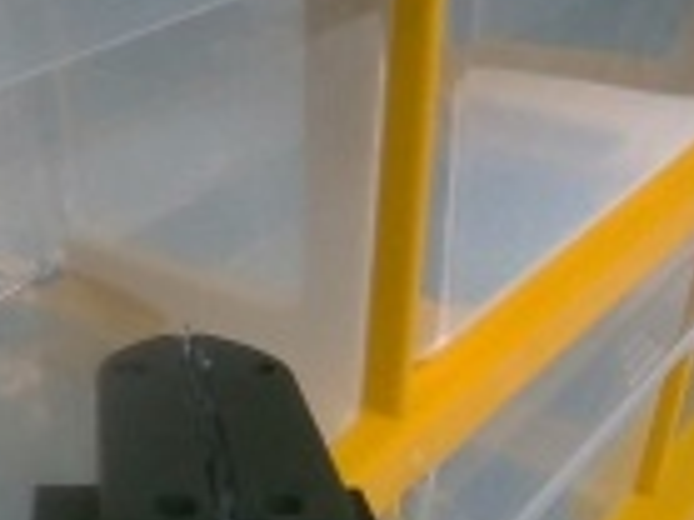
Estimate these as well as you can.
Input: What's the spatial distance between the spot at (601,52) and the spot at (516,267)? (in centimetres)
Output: 3.5 centimeters
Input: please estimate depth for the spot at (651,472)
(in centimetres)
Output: 28.0 centimeters
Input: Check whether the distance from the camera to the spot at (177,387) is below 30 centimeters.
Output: yes
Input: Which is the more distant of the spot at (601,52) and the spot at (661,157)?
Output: the spot at (661,157)
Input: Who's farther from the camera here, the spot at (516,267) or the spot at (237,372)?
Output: the spot at (516,267)
